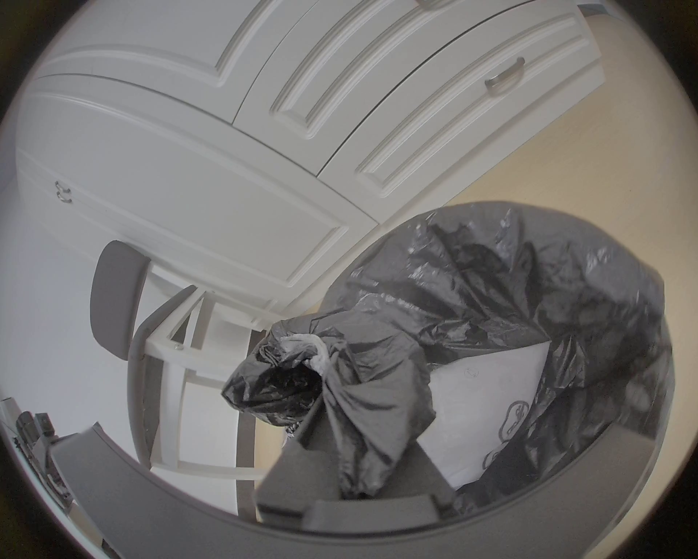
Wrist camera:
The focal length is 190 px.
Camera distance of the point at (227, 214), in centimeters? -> 37.4 cm
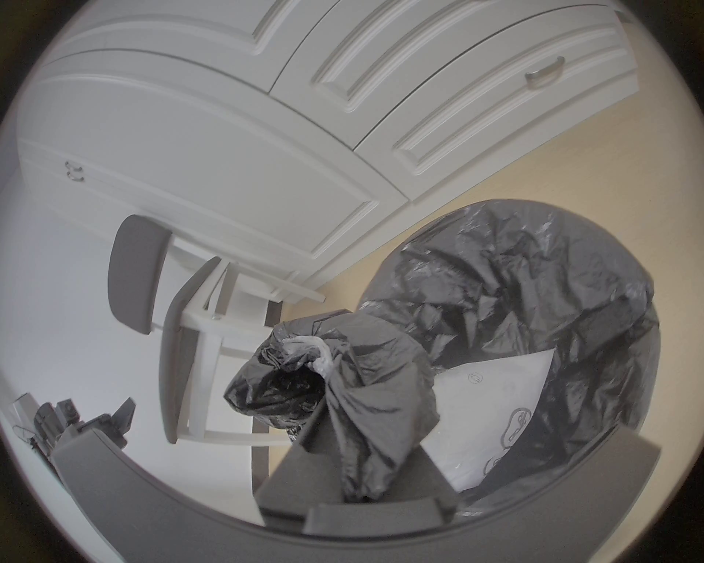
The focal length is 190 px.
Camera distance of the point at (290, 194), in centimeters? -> 40.4 cm
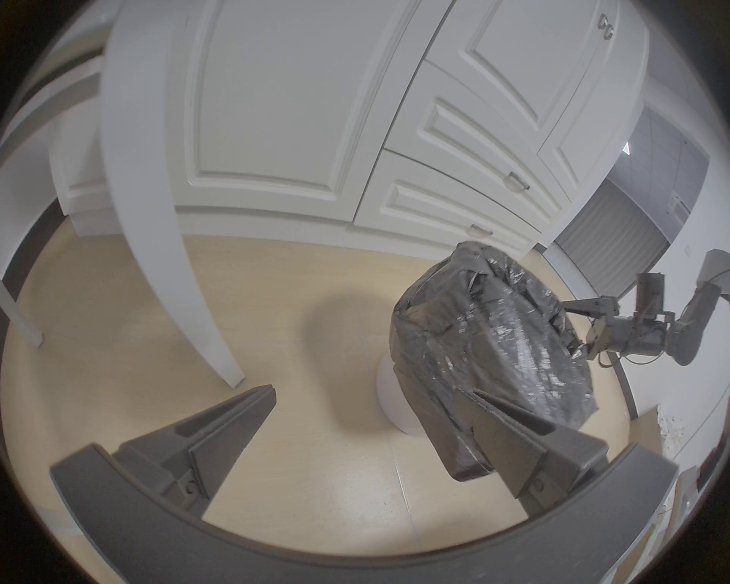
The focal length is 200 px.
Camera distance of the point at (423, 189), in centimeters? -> 41.2 cm
